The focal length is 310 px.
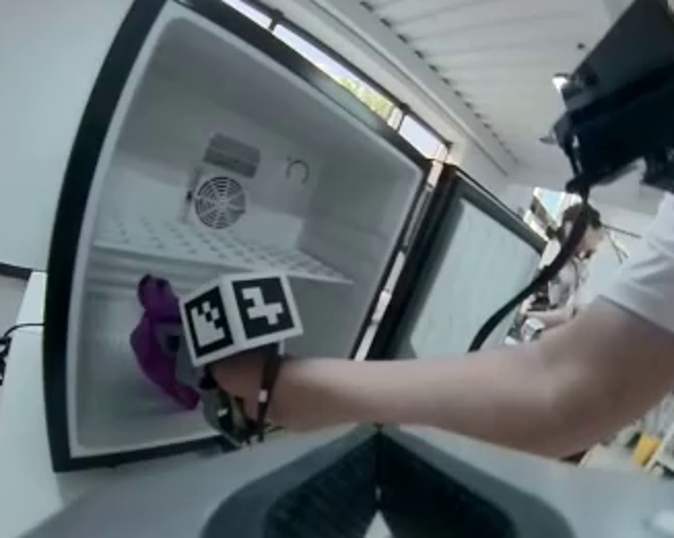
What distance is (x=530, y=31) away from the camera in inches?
63.96

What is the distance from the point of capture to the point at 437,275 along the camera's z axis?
16.48 inches

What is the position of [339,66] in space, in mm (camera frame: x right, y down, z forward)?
(-13, -1964, 2733)

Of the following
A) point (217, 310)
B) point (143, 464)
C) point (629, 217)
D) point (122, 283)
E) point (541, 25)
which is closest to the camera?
point (217, 310)

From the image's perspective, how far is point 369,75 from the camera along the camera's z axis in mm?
2891

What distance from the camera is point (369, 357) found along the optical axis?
1.414 feet

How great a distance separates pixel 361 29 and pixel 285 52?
9.023ft

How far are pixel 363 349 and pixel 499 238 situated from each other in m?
0.302

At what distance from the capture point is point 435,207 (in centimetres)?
39.3

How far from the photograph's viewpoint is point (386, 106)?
3.195 meters

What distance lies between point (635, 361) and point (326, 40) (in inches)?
125.08

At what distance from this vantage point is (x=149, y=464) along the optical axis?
1.037ft

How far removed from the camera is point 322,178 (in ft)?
1.736

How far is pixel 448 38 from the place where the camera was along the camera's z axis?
7.052 ft

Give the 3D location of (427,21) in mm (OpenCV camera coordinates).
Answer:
(680, -2003, 2057)

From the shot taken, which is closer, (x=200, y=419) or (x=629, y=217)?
(x=200, y=419)

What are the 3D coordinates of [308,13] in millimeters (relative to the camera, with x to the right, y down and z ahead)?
(-276, -2062, 2122)

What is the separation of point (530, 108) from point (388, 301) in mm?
3294

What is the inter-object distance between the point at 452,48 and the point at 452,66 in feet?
0.994

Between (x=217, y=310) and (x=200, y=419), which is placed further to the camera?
(x=200, y=419)

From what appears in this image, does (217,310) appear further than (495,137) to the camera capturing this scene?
No

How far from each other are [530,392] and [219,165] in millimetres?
455

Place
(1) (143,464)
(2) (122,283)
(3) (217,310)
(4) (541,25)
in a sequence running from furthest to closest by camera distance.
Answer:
(4) (541,25)
(2) (122,283)
(1) (143,464)
(3) (217,310)
